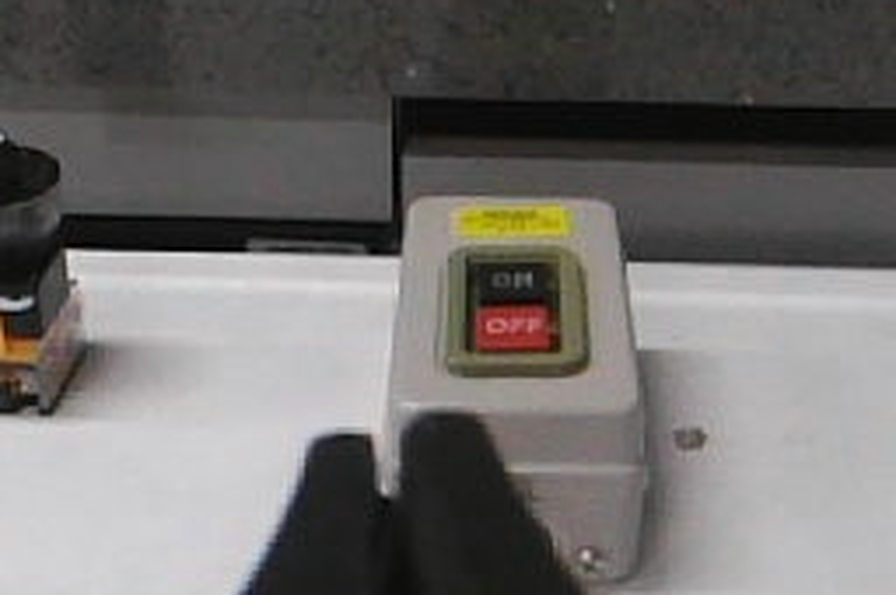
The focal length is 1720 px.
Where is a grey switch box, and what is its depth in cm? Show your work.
Position in the image: (512, 327)
Edges: (390, 378), (639, 393)
Size in the image = √((639 - 390)² + (393 - 378)²) = 249 px
Actual size ≈ 5.6 cm
Depth = focal length × actual size / size in the image = 1720 × 5.6 / 249 = 38.7 cm
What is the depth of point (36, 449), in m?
0.456
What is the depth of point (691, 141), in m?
0.530
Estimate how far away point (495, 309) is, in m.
0.414
